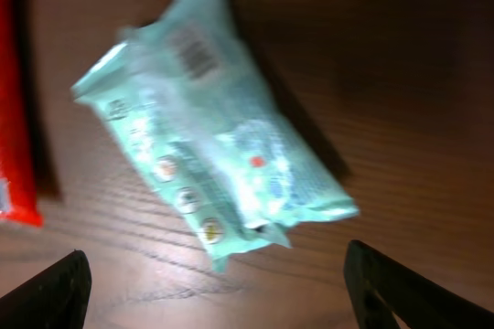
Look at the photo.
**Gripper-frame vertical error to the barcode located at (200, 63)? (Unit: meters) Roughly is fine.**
Shift 0.06 meters up.

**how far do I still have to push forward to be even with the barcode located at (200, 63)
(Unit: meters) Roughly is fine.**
Something like 0.06 meters.

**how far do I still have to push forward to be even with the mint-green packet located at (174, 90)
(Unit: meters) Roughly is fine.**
Something like 0.06 meters.

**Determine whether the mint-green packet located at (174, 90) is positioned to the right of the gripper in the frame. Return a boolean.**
False

